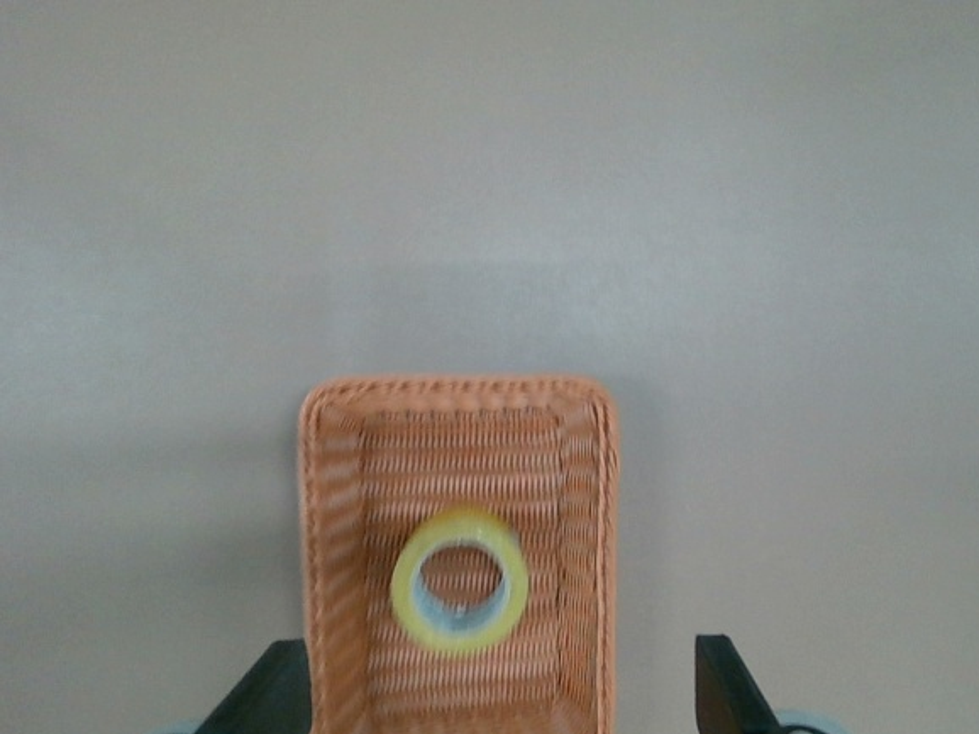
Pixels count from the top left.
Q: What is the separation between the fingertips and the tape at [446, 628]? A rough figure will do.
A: 41 centimeters.
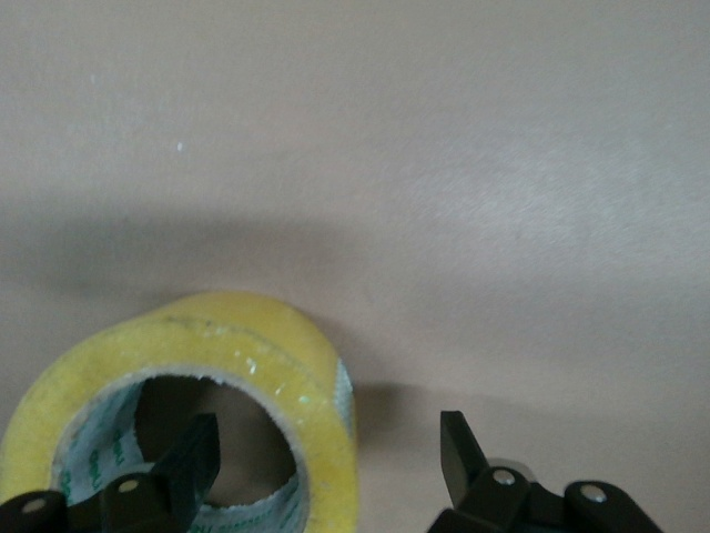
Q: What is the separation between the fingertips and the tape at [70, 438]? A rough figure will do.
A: 8 centimeters.
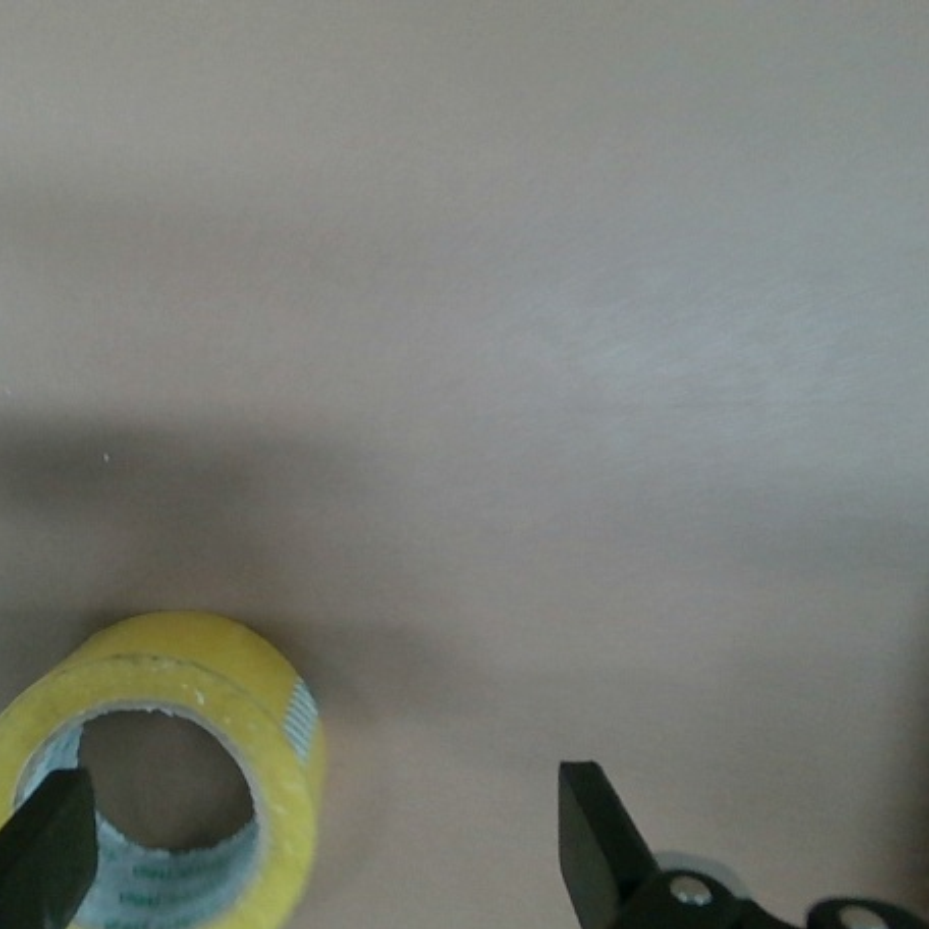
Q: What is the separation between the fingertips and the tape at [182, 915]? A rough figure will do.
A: 12 centimeters.
